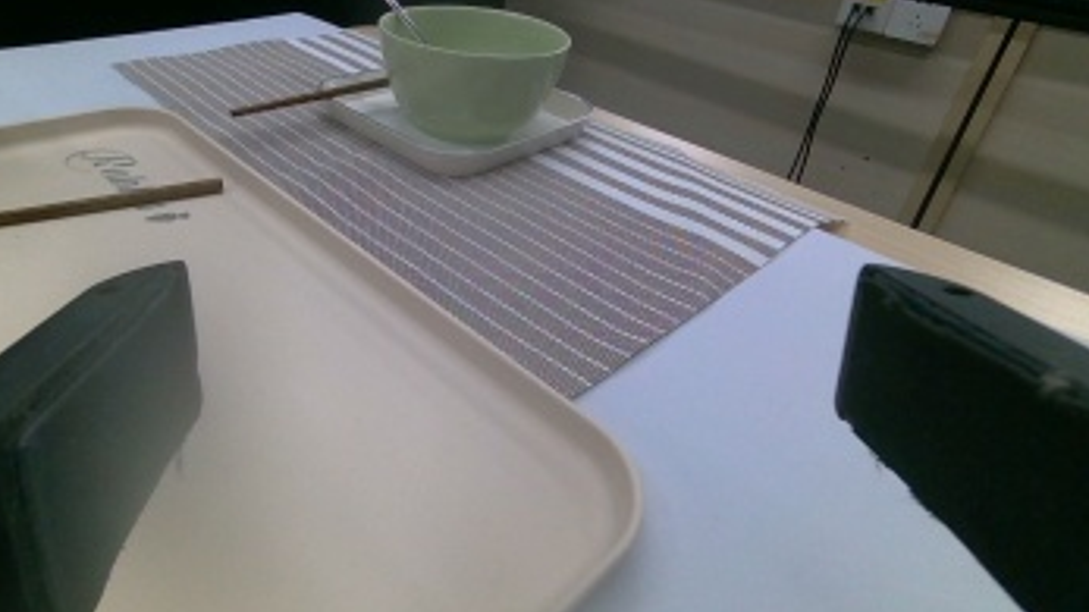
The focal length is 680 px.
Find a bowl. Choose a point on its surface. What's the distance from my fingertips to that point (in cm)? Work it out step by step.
Where the fingertips would meet: at (507, 293), depth ≈ 11.2 cm
Bowl: at (475, 76), depth ≈ 38.8 cm
Ahead = object depth - fingertip depth = 38.8 - 11.2 = 27.6 cm
Right of the fingertips ≈ 0.4 cm
Down from the fingertips ≈ -10.3 cm
Distance = sqrt(ahead^2 + right^2 + down^2) = sqrt(27.6^2 + 0.4^2 + (-10.3)^2) = 29.5 cm
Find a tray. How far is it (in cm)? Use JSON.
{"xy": [396, 484], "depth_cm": 20.8}
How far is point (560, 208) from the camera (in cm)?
37.7
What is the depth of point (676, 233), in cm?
36.2
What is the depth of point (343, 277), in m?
0.297
